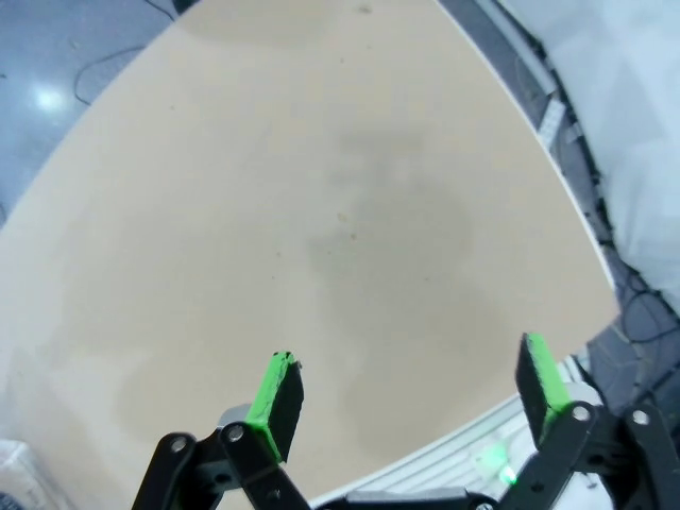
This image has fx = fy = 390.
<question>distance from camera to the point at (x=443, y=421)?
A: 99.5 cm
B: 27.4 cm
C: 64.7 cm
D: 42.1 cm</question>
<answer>D: 42.1 cm</answer>
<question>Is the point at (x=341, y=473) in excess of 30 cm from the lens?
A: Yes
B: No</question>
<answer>A: Yes</answer>
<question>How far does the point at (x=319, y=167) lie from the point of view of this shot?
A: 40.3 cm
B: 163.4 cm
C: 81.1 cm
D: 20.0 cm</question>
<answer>A: 40.3 cm</answer>
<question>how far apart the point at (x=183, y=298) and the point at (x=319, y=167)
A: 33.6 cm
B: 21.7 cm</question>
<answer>B: 21.7 cm</answer>
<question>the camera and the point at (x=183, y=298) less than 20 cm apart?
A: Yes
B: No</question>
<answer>B: No</answer>
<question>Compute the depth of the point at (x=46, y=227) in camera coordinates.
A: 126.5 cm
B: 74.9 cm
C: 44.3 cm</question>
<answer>C: 44.3 cm</answer>
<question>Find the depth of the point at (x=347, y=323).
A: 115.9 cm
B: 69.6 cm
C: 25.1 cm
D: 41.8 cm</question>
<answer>D: 41.8 cm</answer>
